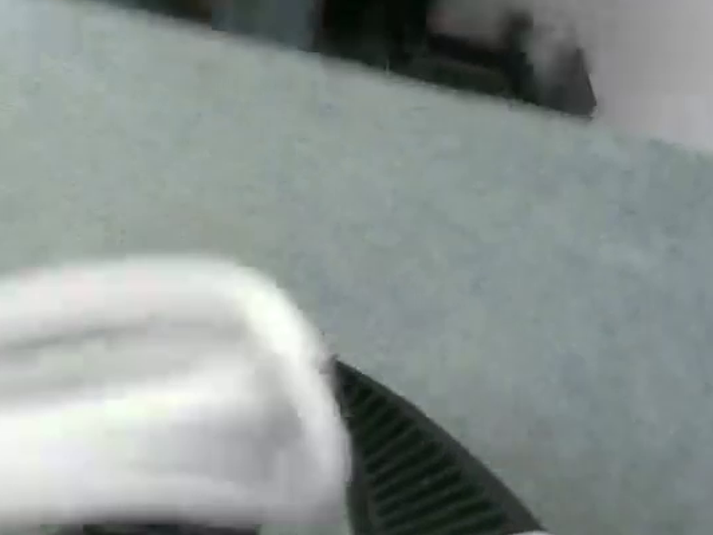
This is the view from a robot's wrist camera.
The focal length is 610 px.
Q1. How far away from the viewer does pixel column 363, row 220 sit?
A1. Around 383 mm.

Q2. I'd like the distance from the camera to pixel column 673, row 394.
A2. About 347 mm from the camera.

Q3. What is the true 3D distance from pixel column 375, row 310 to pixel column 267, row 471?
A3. I'd say 247 mm.

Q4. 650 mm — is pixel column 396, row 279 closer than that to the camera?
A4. Yes.

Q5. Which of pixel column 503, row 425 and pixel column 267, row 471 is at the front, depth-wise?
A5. The nearer one is pixel column 267, row 471.

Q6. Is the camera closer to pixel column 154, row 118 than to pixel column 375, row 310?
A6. No.

